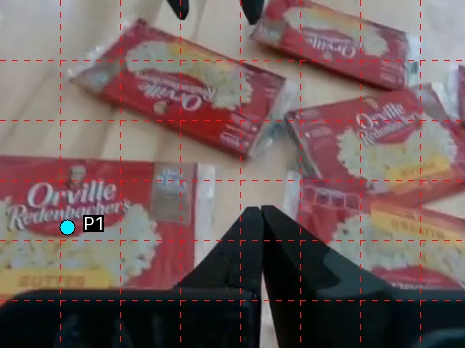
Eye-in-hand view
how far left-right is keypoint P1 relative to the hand Left 10.7 cm.
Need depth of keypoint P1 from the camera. 20.6 cm.
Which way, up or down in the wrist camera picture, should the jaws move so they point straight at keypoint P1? Down.
